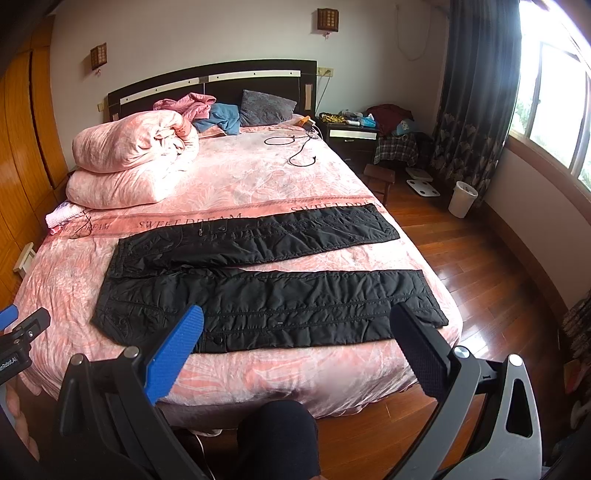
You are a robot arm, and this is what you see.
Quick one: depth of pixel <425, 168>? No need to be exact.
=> Somewhere near 231 cm.
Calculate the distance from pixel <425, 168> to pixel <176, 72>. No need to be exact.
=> I get 281 cm.
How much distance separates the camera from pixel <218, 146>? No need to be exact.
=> Estimated at 128 cm.
